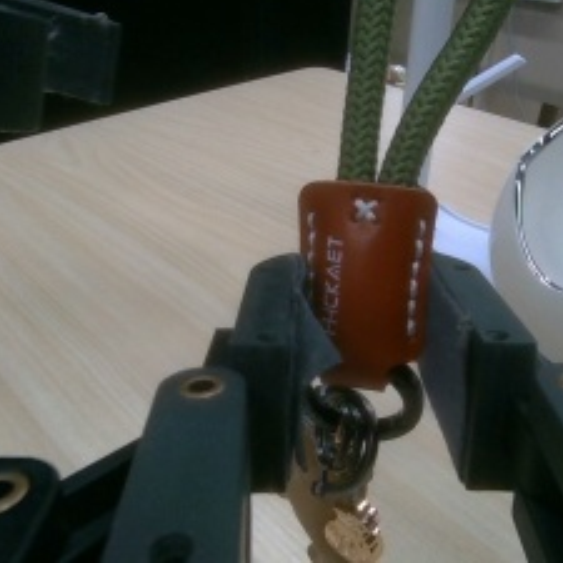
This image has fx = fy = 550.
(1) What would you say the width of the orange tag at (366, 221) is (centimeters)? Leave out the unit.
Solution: 1.8
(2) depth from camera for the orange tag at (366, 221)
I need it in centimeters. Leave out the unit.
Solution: 8.1
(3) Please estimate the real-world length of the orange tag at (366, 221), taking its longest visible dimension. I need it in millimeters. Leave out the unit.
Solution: 32
